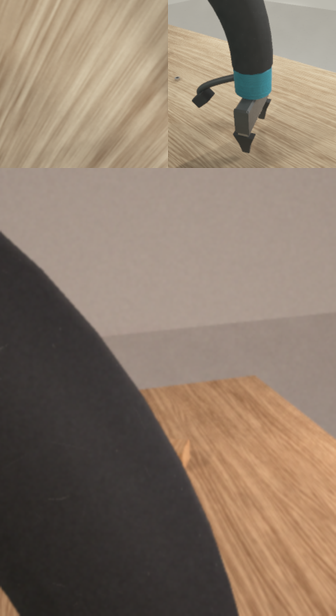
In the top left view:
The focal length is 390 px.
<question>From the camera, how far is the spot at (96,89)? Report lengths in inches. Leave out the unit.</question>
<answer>4.6</answer>
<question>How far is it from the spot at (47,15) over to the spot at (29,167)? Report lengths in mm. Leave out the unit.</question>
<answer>63</answer>
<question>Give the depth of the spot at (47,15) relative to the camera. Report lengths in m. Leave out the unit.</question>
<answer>0.096</answer>
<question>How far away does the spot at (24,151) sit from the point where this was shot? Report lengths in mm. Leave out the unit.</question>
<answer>130</answer>
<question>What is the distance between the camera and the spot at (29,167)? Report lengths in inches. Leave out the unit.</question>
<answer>5.4</answer>
